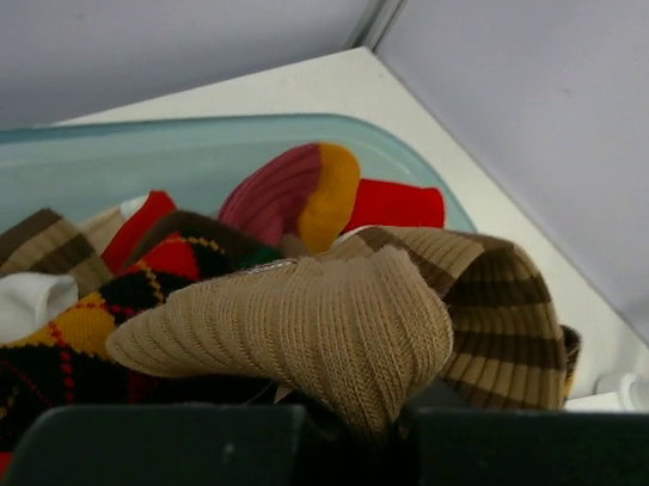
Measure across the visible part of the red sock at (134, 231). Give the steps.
Actual size: about 4.2 cm
Edges: (106, 264), (167, 195)
Size in pixels = sqrt((167 - 106)^2 + (264 - 195)^2) = 92 px
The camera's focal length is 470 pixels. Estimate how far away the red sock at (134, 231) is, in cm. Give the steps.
Depth = focal length * actual size / size in pixels = 470 * 4.2 / 92 = 21.5 cm
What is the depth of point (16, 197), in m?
0.19
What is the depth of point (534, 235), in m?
0.51
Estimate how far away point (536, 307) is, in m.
0.14
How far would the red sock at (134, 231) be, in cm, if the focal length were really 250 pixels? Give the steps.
Depth = focal length * actual size / size in pixels = 250 * 4.2 / 92 = 11.4 cm
